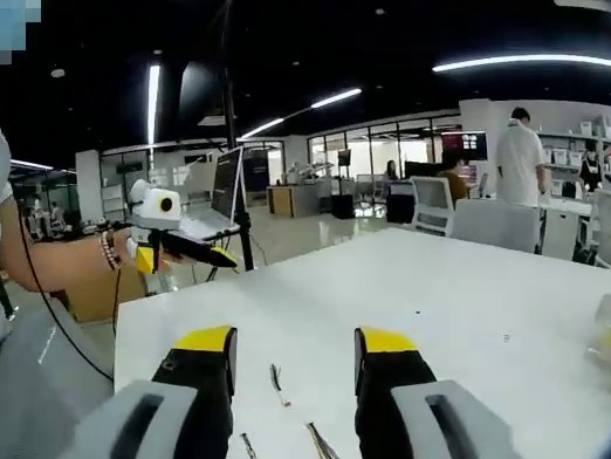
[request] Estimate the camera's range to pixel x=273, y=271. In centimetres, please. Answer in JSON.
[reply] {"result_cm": 77.8}
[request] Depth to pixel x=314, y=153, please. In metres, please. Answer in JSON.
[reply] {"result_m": 5.303}
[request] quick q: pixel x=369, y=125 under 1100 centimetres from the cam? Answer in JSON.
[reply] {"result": true}
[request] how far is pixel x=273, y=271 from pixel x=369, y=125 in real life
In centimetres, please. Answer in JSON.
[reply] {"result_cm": 506.4}
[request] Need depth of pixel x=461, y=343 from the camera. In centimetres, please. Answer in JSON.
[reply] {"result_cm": 35.2}
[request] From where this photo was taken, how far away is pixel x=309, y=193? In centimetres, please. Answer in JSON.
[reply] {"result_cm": 535.8}
